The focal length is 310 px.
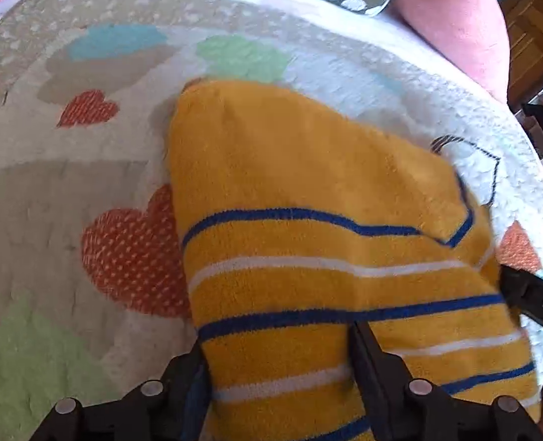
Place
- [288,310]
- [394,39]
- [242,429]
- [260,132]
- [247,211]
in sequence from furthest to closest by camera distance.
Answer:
[394,39] > [260,132] > [247,211] > [288,310] > [242,429]

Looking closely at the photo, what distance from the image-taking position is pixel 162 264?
6.26 inches

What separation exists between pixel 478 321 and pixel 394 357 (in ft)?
0.27

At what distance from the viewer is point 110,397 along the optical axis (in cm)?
11.8

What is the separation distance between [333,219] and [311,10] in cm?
39.0

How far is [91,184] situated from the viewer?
16.6 cm

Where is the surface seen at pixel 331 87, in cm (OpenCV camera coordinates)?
(5.7, -13.0, 27.5)

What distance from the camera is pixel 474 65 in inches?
16.79

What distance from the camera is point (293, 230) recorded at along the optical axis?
12.4 centimetres

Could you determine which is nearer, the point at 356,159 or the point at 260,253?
the point at 260,253

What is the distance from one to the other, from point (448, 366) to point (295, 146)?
0.13 metres

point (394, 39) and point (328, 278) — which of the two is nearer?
point (328, 278)

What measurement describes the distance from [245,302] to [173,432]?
0.177 ft

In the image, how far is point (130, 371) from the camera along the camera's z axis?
0.420 ft

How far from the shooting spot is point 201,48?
0.821 ft

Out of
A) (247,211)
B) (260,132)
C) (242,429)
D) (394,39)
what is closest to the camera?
(242,429)

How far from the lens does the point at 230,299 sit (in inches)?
4.23

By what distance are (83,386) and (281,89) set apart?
0.20 meters

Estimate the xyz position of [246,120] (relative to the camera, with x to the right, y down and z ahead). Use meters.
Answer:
(-0.014, -0.053, 0.158)

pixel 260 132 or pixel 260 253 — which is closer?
pixel 260 253

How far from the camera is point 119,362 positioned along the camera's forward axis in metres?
0.13

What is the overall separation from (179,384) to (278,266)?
2.24 inches

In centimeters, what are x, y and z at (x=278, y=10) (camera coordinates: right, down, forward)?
(0.6, -27.2, 32.8)
